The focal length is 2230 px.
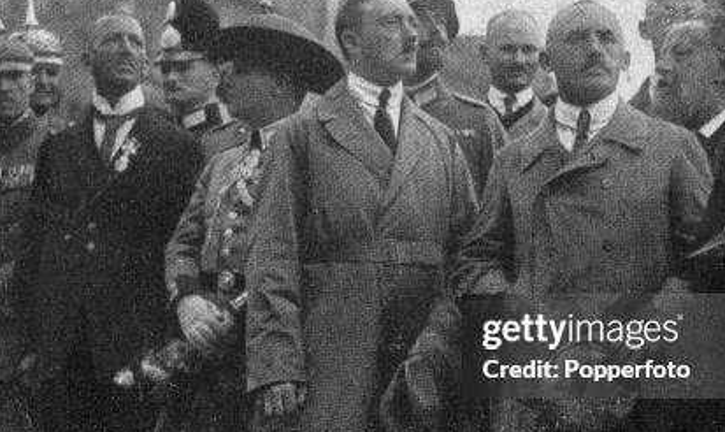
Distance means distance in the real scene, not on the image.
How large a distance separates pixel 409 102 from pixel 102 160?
0.91 metres

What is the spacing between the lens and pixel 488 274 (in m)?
5.70

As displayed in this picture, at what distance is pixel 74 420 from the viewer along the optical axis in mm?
6113

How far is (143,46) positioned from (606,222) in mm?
1485

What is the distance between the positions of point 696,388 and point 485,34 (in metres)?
1.15

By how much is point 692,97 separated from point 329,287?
1104mm

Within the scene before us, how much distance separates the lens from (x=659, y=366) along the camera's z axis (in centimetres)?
571

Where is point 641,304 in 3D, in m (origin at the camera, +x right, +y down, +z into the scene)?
(0.71, 0.22, 5.65)

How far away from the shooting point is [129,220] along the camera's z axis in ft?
20.1

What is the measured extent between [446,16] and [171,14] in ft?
2.55

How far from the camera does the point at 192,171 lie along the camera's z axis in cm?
615

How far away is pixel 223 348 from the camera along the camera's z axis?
5.84 metres

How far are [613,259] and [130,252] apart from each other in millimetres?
1362

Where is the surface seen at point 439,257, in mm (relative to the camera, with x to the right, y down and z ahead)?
(200, 107, 5769)

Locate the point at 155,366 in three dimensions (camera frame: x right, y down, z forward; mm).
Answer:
(-558, 404, 6009)

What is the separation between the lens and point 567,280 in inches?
222

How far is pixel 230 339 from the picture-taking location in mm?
5833

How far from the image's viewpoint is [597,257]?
5.62 meters
